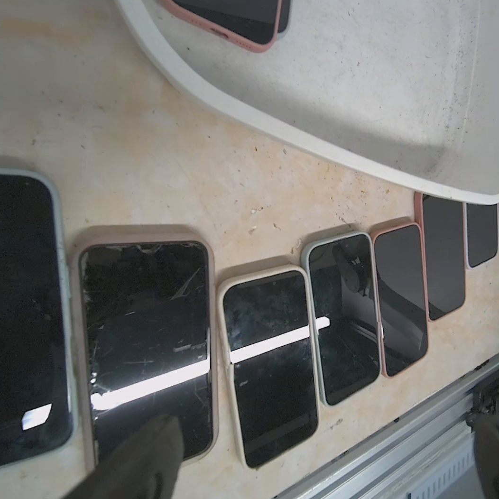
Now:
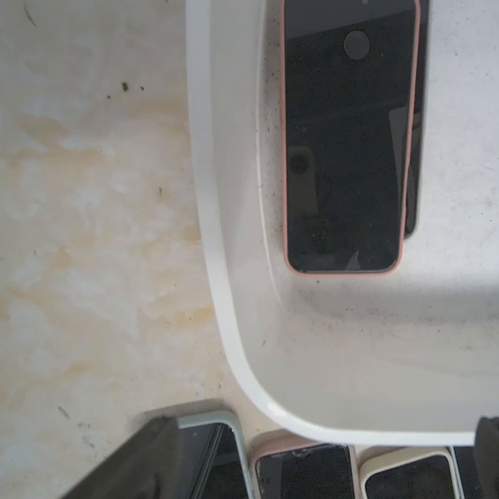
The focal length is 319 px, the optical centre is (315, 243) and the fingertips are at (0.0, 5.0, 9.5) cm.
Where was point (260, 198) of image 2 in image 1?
out of view
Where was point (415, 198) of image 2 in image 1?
[289, 3]
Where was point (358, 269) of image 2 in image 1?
[237, 36]
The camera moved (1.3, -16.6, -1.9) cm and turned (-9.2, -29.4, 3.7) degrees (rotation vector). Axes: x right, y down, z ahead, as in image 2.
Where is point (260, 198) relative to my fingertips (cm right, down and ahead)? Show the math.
Match in image 1: out of view, so can't triangulate
Depth ≈ 19.1 cm
Right of the camera ≈ -3.3 cm
Down from the camera ≈ -2.5 cm
From the fingertips = (right, down, depth) - fingertips = (-3.3, -2.5, 19.1) - (0.0, 5.0, 9.5) = (-3.3, -7.5, 9.6) cm
Between the fingers? no
